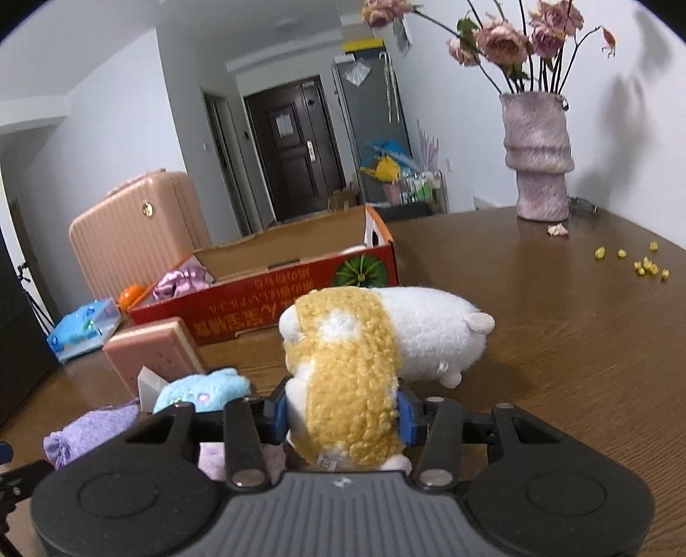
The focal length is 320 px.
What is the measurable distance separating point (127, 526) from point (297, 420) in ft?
0.261

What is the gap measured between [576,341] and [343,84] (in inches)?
118.11

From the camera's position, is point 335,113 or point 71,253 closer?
point 71,253

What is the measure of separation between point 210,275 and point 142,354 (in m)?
0.308

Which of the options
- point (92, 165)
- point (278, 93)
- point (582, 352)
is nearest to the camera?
point (582, 352)

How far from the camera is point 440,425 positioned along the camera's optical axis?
0.080m

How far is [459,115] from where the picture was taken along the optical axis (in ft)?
4.099

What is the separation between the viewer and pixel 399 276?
400 millimetres

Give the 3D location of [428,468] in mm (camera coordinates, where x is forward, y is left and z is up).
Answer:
(61, -18, -34)

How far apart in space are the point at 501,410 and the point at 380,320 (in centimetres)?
6.8

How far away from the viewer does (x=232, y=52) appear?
2.949m

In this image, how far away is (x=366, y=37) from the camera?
2553 mm

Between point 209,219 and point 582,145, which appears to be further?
point 209,219

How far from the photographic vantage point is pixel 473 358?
0.502ft

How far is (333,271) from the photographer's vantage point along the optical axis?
0.314 m

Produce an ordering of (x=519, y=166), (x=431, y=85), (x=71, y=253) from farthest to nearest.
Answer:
1. (x=71, y=253)
2. (x=431, y=85)
3. (x=519, y=166)

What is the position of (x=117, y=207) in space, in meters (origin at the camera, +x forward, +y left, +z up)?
(0.481, 0.437, 0.198)

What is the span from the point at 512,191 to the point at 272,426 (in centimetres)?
118.7

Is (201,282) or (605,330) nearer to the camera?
(605,330)

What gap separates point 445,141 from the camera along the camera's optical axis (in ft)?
5.236

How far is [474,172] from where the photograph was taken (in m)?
1.302

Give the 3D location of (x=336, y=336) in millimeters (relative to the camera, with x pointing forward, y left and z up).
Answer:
(132, 3, -11)

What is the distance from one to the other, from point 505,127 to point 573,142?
27.9 cm
